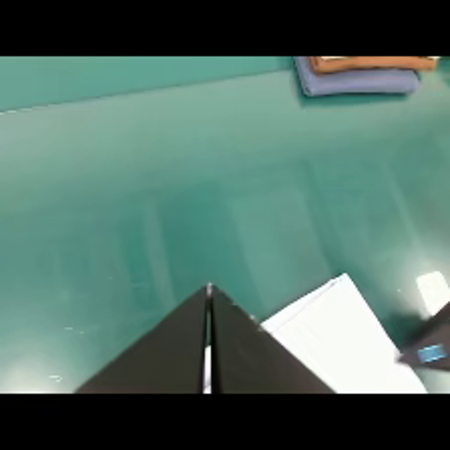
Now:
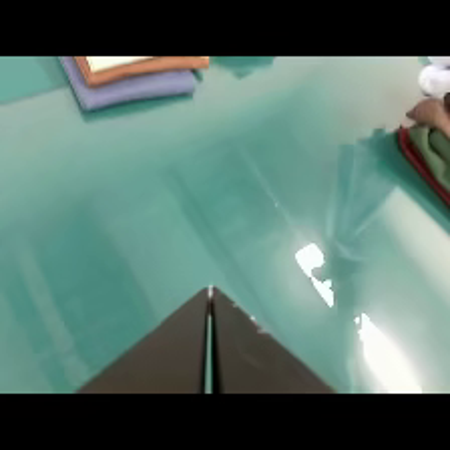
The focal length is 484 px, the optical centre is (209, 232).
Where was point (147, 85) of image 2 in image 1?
[370, 79]
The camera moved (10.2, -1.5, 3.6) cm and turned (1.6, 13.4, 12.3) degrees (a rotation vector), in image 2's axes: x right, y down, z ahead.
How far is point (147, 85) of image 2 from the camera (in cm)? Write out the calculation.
Match in image 1: (370, 79)
Lens distortion: small
With the camera's turn undone = (370, 79) rotated by (-1.6, -13.4, -12.3) degrees = (219, 82)
Shift in x = 219 - 147 = 72 px
Pixels from centre = 219 - 209 = 10 px
Depth = (focal length × move right - pixels from centre × move ahead) / shift = (484 × 10.2 - 10 × 3.6) / 72 = (4936.8 - 36) / 72 = 4900.8 / 72 = 68.1 cm
